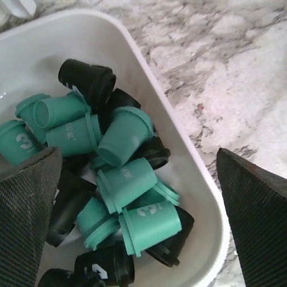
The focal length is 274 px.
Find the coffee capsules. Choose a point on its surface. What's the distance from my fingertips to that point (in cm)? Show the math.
Where the fingertips would meet: pixel (129, 153), depth ~ 15.0 cm
Coffee capsules: pixel (120, 144), depth ~ 20.3 cm
Forward = object depth - fingertip depth = 20.3 - 15.0 = 5.3 cm
Right of the fingertips ~ -0.9 cm
Down from the fingertips ~ 0.0 cm
Distance = sqrt(forward**2 + right**2 + down**2) = sqrt(5.3**2 + (-0.9)**2 + 0.0**2) = 5.4 cm
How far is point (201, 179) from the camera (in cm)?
20.4
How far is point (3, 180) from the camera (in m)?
0.095
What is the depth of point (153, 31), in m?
0.312
